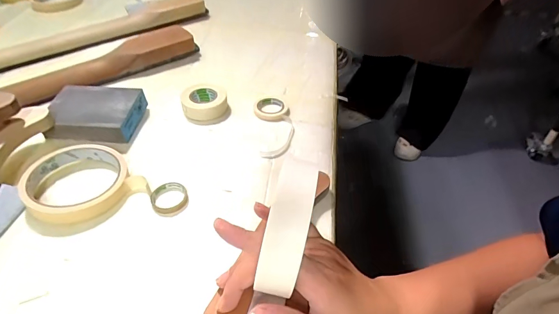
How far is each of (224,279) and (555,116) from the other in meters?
1.533

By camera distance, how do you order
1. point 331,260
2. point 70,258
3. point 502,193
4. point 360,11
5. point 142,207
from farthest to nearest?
point 502,193
point 360,11
point 142,207
point 70,258
point 331,260

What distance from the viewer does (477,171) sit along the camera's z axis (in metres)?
1.465

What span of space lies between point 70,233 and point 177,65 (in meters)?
0.300

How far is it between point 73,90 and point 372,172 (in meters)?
1.231

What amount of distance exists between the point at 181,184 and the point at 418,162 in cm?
124.4

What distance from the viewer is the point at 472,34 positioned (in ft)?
3.457

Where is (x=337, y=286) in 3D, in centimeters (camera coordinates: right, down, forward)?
(3.8, 8.4, 23.1)

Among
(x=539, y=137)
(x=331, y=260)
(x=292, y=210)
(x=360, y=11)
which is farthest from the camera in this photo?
(x=539, y=137)

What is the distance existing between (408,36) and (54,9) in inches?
32.42

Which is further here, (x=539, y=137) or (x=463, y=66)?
(x=539, y=137)

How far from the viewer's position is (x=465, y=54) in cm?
110.3

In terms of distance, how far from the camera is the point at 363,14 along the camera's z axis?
75.4 cm

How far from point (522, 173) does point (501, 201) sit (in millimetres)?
140

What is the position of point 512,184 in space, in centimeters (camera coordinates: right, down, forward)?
(97.6, 11.4, 149.5)

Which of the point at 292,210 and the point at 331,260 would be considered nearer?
the point at 292,210

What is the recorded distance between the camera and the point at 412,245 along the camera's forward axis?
1.583m

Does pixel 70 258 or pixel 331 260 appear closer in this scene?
pixel 331 260

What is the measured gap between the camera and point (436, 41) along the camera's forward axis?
1.014m

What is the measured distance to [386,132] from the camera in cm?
149.5

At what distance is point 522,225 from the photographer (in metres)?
1.544

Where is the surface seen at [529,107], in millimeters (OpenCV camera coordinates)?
(1118, -222, 1594)

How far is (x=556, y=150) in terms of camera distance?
1348mm
